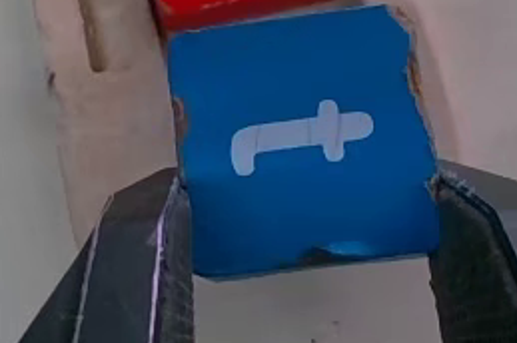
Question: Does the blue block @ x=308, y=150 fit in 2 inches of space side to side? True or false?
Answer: true

